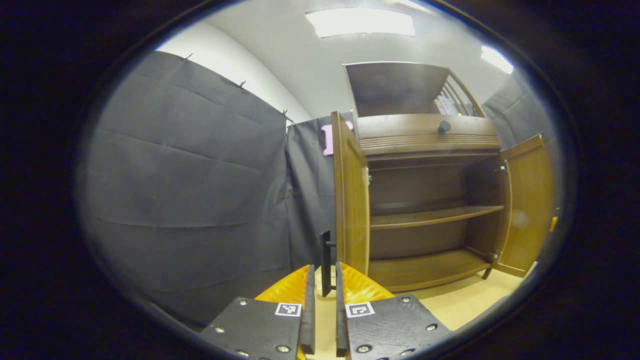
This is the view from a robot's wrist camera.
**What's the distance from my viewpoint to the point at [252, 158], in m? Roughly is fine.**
0.91 m

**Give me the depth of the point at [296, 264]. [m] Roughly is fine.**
1.04 m

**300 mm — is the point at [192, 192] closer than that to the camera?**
no

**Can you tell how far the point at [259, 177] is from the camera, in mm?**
937 mm

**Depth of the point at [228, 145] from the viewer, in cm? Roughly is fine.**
76 cm

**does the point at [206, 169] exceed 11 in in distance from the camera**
yes

